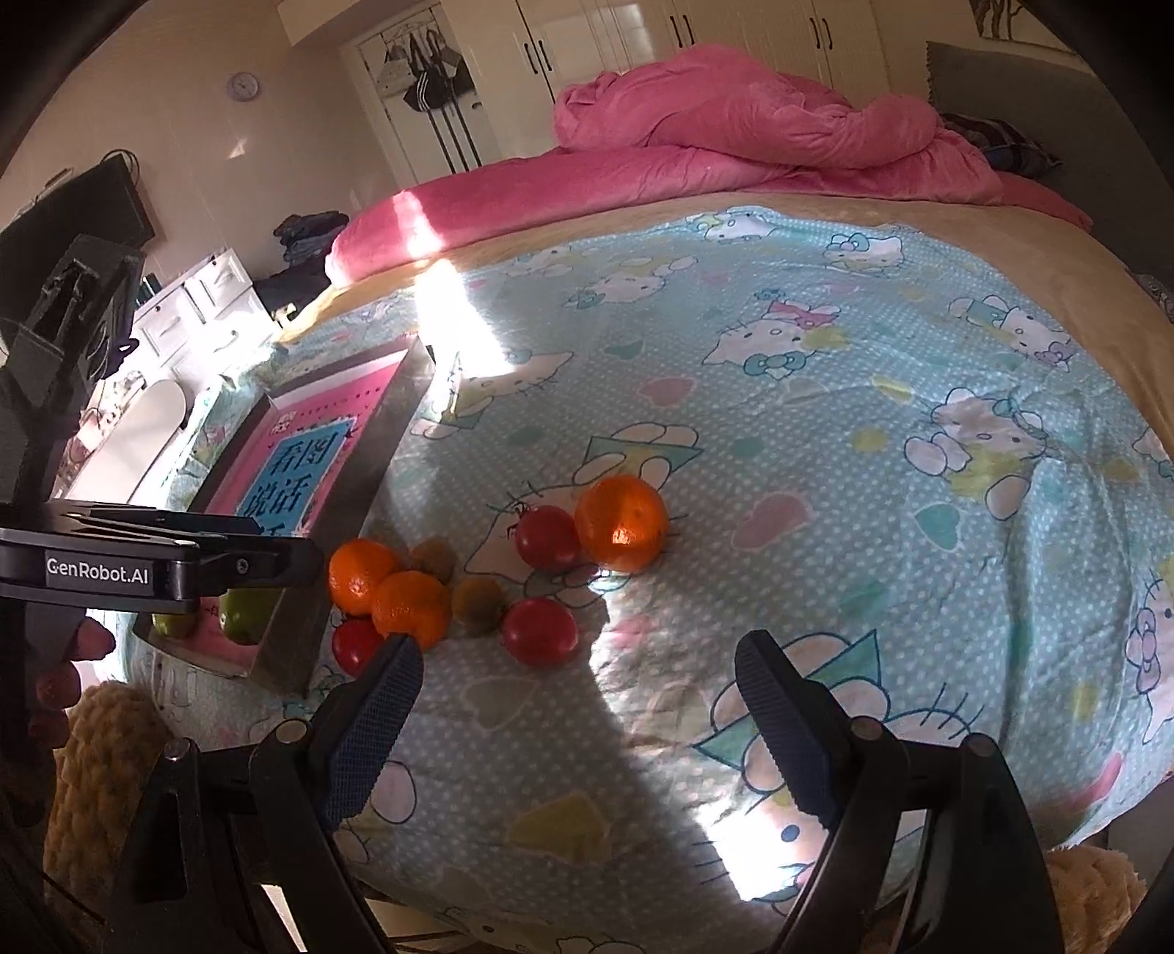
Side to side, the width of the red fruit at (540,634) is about 1.2 inches.
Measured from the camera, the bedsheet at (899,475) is 6.9 inches away.
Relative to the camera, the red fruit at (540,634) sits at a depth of 6.7 inches.
